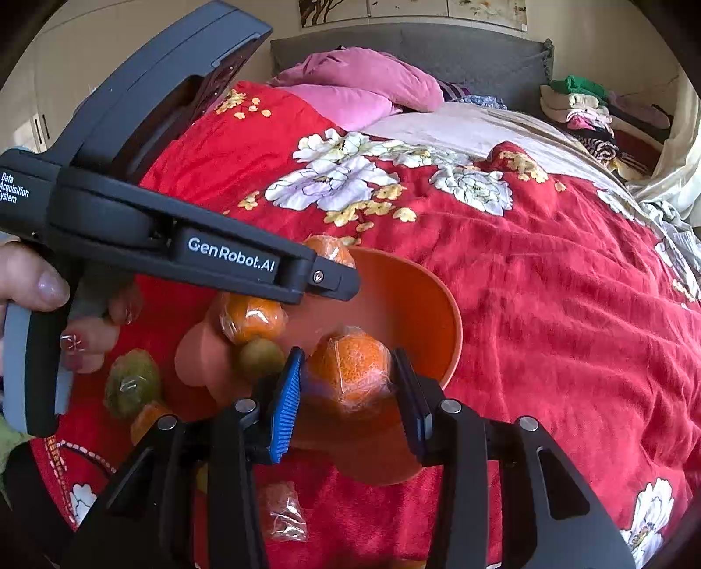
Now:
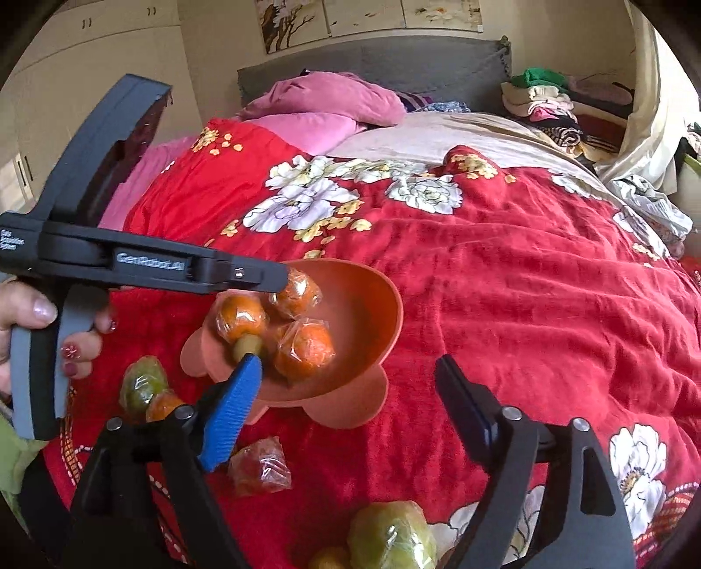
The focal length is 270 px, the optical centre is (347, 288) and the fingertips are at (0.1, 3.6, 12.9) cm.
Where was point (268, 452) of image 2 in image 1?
[280, 502]
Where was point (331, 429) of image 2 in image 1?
[361, 476]
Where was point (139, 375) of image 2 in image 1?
[127, 374]
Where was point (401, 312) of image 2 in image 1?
[461, 333]
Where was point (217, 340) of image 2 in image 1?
[222, 341]
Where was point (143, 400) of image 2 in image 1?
[132, 406]
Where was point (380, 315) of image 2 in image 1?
[430, 331]
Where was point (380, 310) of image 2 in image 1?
[432, 325]
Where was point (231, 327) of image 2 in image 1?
[239, 328]
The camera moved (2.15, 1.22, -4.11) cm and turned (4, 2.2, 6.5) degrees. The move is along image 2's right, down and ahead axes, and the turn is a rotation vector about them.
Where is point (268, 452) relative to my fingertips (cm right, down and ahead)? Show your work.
Same point in image 1: (280, 502)
Lens distortion: too large to triangulate
Estimated depth ≈ 11.9 cm
Right of the camera ≈ -4.2 cm
Down from the camera ≈ 8.7 cm
From the fingertips = (right, down, depth) - fingertips = (-4.2, 8.7, 11.9) - (0.1, 3.6, 12.9) = (-4.3, 5.1, -1.0) cm
Is that point where the fingertips would close? no
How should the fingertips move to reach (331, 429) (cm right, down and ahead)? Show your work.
Same point in image 1: (361, 476)
Lens distortion: too large to triangulate
Estimated depth ≈ 13.7 cm
Right of the camera ≈ -0.9 cm
Down from the camera ≈ 7.9 cm
From the fingertips = (right, down, depth) - fingertips = (-0.9, 7.9, 13.7) - (0.1, 3.6, 12.9) = (-1.0, 4.3, 0.8) cm
Is that point where the fingertips would close? no
